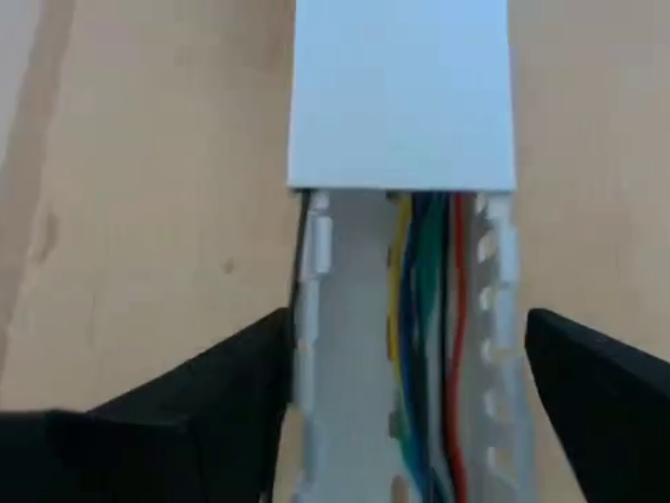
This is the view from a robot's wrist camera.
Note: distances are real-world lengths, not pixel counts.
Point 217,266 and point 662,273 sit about 15.5 centimeters from each other.
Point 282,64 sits 17.1 centimeters from the camera.
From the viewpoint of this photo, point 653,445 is 6.3 centimeters away.
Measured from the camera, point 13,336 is 15.1 centimeters away.
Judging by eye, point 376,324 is 14.6 centimeters from the camera.
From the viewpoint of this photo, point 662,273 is 15.1 centimeters away.
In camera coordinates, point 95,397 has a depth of 14.6 centimeters.
